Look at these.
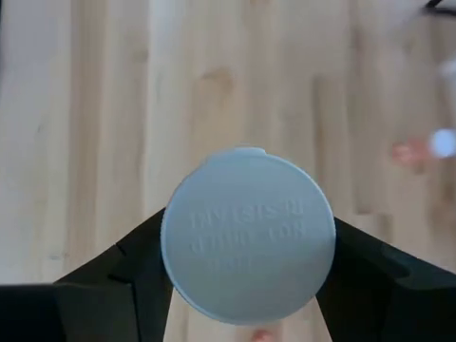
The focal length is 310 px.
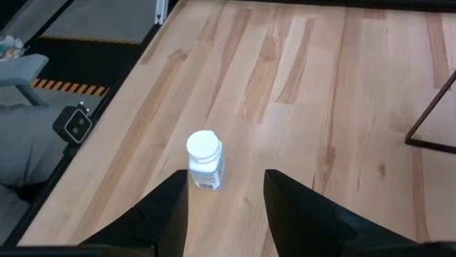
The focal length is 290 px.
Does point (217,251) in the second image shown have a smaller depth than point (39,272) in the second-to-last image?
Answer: no
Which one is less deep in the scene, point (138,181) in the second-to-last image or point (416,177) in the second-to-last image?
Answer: point (138,181) in the second-to-last image
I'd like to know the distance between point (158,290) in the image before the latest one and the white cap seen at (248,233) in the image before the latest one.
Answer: 0.027 m
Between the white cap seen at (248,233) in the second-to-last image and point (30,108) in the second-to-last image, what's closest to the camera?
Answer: the white cap seen at (248,233) in the second-to-last image
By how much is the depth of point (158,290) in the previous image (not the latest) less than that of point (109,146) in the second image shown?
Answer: 0.387 m
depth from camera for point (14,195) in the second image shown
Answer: 0.677 m
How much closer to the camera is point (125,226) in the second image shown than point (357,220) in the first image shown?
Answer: 0.273 m
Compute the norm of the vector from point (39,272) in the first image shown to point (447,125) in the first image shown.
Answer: 0.462 m
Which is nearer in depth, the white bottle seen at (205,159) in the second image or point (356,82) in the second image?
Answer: the white bottle seen at (205,159) in the second image
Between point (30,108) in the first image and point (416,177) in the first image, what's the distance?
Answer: 0.411 m
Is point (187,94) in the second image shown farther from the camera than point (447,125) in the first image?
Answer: yes
